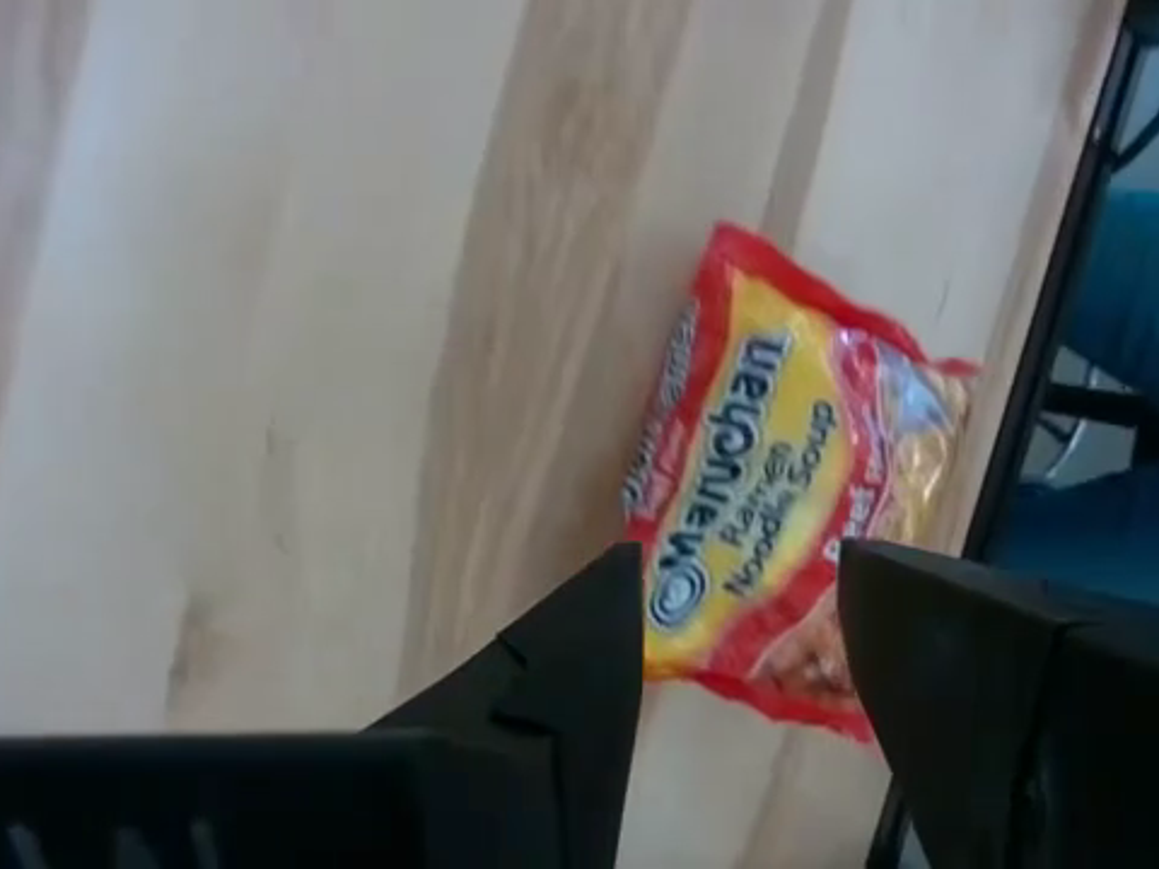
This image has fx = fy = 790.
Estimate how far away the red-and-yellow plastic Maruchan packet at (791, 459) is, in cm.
25.1
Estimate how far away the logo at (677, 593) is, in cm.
23.7
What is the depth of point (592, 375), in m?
0.238
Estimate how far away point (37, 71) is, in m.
0.159
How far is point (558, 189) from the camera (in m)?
0.221
